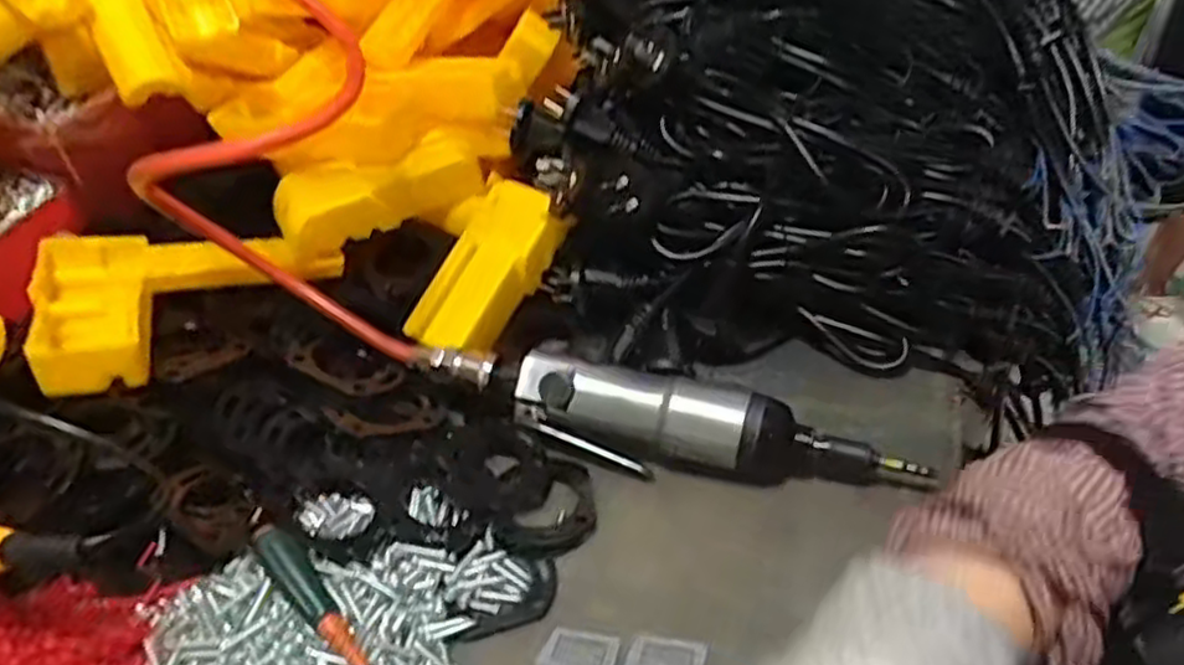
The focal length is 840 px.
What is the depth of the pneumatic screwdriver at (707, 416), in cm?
43.7
